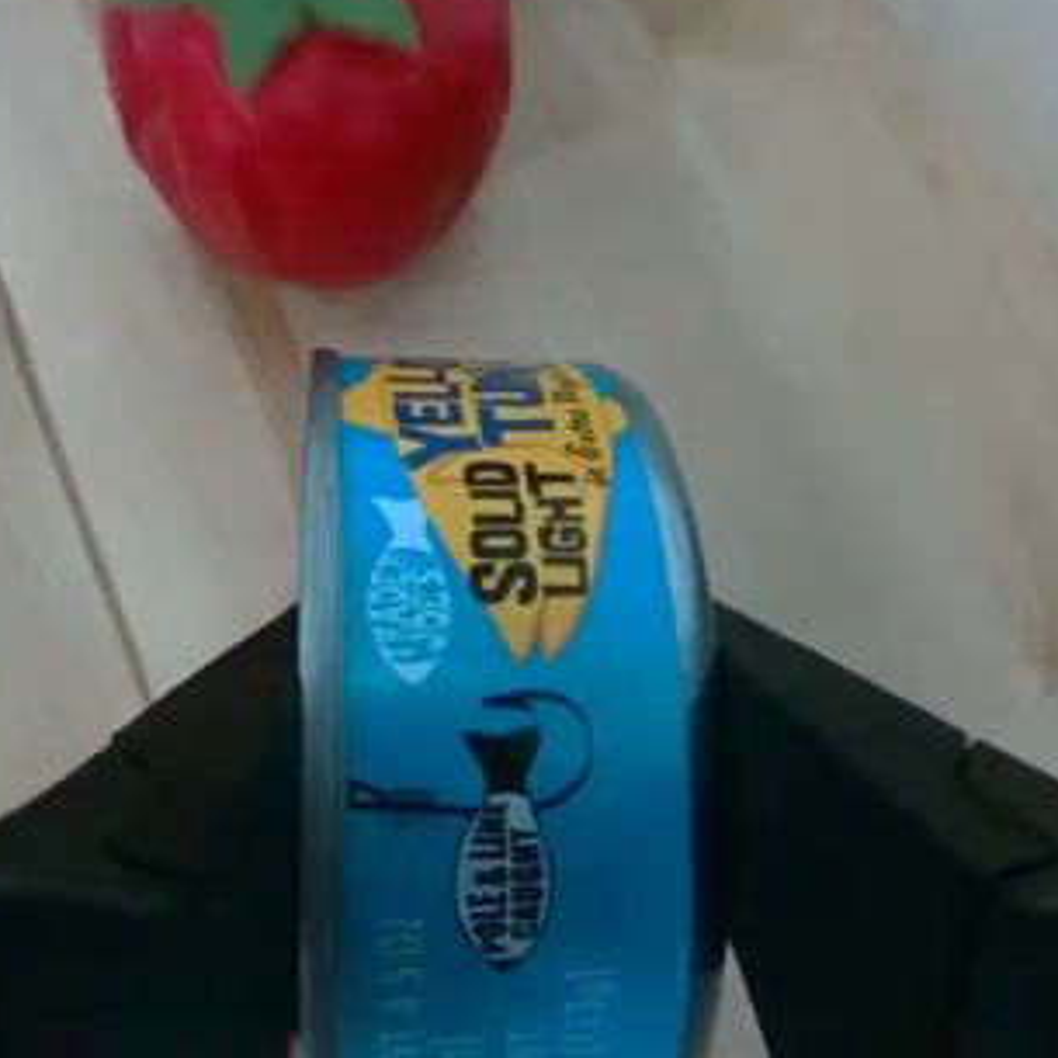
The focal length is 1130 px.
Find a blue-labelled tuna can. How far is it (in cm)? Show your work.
Location: (504, 643)
Edge pixels: (300, 705), (702, 705)
Apparent span = 702 − 300 = 402 px
Real span ≈ 3.1 cm
Distance = focal length × real span ÷ apparent span = 1130 × 3.1 ÷ 402 = 8.7 cm
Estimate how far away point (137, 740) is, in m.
0.07
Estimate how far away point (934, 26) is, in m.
0.22
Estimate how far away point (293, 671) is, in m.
0.09
